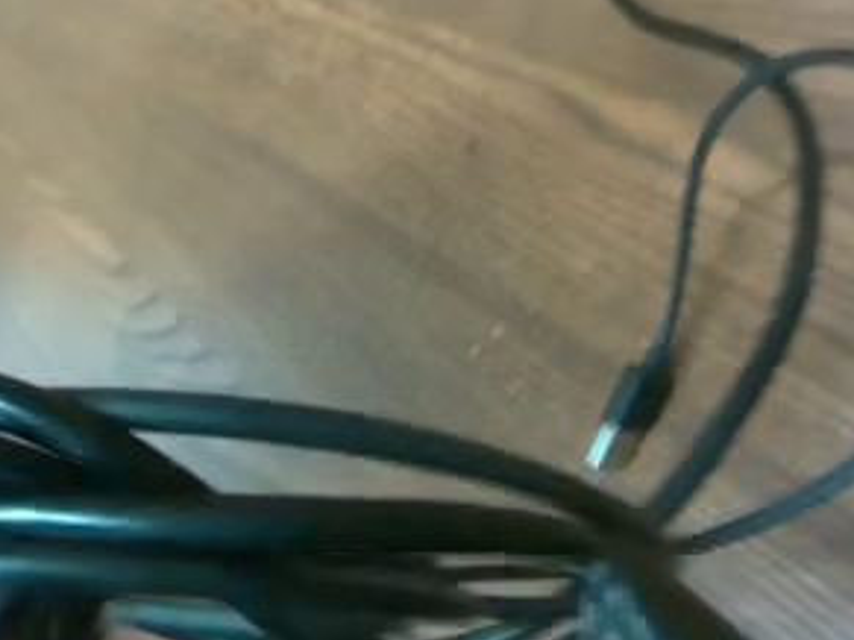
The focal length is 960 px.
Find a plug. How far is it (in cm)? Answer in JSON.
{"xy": [647, 383], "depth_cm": 26.2}
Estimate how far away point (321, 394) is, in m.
0.364
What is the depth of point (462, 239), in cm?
32.8
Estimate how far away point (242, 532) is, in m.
0.086
